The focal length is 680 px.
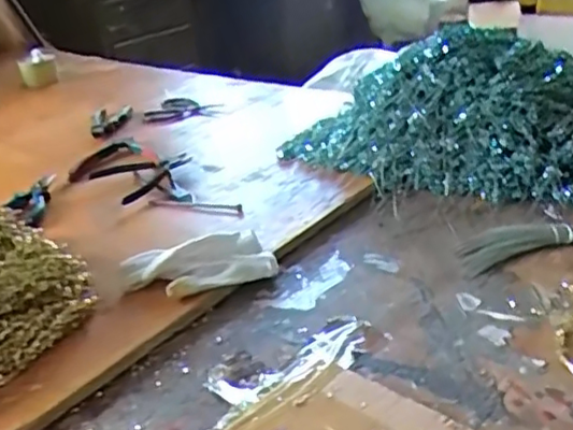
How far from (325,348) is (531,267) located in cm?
24.3

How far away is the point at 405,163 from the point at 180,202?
0.305 m

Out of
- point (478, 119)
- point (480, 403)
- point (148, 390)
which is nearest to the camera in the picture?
point (480, 403)

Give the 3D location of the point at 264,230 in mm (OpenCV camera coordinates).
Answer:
(-26, 19, 813)

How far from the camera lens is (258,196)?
912mm

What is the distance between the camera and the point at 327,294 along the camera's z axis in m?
0.714

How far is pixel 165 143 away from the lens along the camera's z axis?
45.54 inches

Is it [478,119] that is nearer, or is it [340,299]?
[340,299]

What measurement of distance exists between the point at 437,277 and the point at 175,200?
0.393 meters

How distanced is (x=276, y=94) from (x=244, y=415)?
2.760 feet

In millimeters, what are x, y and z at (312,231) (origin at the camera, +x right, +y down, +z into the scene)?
(31, 20, 821)

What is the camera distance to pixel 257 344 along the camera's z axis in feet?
2.143

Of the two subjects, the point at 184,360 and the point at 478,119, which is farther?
the point at 478,119

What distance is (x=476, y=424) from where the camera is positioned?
526 millimetres

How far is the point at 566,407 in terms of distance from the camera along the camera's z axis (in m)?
0.532

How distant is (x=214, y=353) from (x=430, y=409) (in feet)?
0.703

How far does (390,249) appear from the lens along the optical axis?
2.552 feet

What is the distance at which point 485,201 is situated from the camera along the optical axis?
829 mm

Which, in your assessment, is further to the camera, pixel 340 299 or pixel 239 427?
pixel 340 299

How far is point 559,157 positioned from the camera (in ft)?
2.650

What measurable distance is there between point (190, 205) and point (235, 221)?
0.097m

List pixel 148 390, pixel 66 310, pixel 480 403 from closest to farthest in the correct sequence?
pixel 480 403 → pixel 148 390 → pixel 66 310

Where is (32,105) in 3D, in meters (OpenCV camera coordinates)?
(-0.464, -0.200, 1.267)
